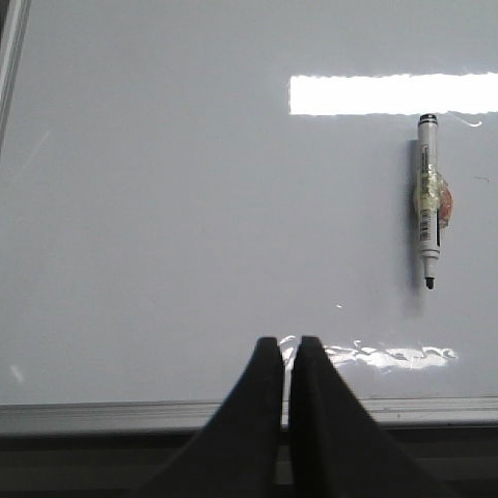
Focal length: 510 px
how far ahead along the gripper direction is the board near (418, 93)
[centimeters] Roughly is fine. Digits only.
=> 35
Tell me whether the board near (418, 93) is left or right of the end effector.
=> right
